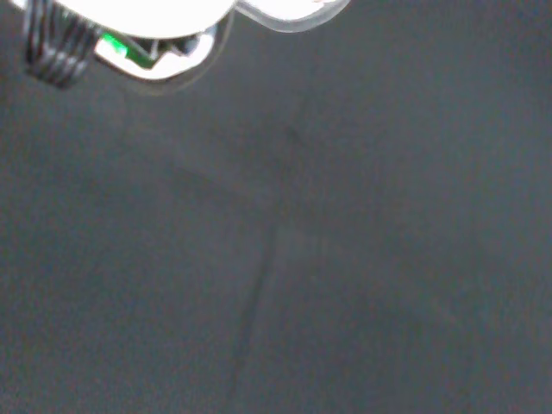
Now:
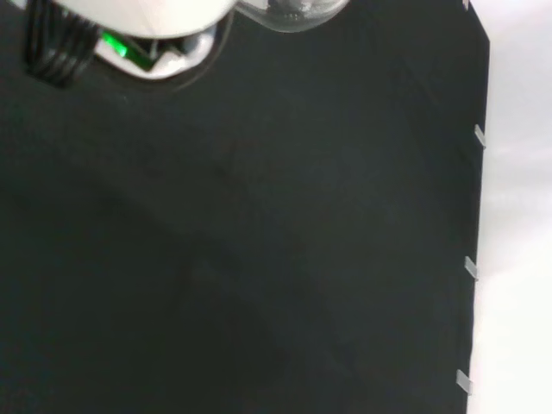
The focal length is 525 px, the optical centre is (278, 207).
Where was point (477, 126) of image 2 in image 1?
out of view
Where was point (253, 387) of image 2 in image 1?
[360, 347]
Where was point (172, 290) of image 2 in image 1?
[260, 258]
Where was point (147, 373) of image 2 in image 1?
[246, 342]
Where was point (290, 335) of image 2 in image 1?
[394, 292]
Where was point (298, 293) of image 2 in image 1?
[397, 247]
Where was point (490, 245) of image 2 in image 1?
out of view
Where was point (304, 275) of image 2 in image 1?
[402, 228]
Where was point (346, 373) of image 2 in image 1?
[464, 325]
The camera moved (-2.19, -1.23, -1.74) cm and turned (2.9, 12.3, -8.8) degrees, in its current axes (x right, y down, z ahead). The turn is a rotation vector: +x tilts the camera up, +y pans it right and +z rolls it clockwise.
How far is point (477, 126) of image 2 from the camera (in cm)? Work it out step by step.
Match in image 1: out of view, so can't triangulate
Depth by eye ≈ 89.4 cm
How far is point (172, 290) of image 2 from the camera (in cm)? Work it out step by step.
Match in image 1: (260, 258)
Lens distortion: small
Corrected for the turn = (260, 258) rotated by (-2.9, -12.3, 8.8) degrees = (134, 275)
Shift in x = 134 − 172 = -38 px
Pixels from centre = 134 − 278 = -144 px
Depth = (focal length × move right − pixels from centre × move ahead) ÷ shift = (525 × (-2.19) − (-144) × (-1.74)) ÷ (-38) = (-1149.75 − 250.56) ÷ (-38) = -1400.31 ÷ (-38) = 36.9 cm
